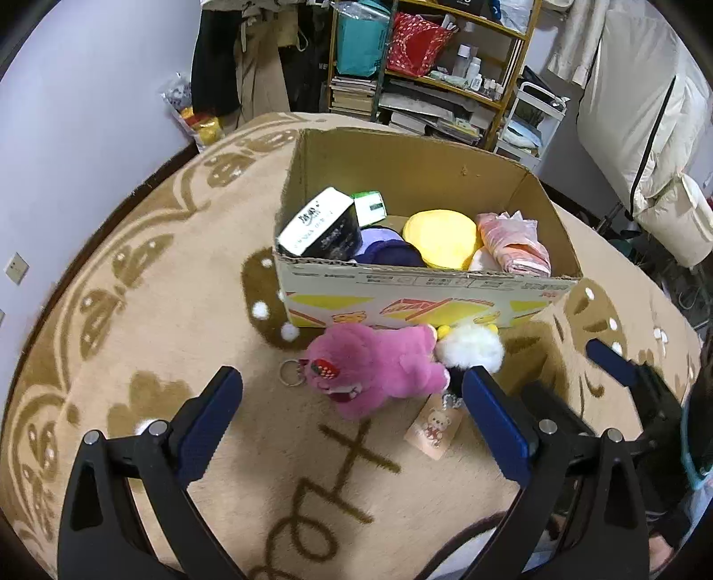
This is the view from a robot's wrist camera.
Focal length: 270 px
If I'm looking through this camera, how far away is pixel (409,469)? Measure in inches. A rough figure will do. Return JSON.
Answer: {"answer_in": 7}
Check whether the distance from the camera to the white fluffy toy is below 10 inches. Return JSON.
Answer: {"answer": true}
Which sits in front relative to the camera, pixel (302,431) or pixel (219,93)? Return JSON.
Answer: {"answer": "pixel (302,431)"}
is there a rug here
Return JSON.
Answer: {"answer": true}
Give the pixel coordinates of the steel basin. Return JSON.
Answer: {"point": null}
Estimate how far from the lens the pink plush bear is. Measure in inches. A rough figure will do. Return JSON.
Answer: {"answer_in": 8}
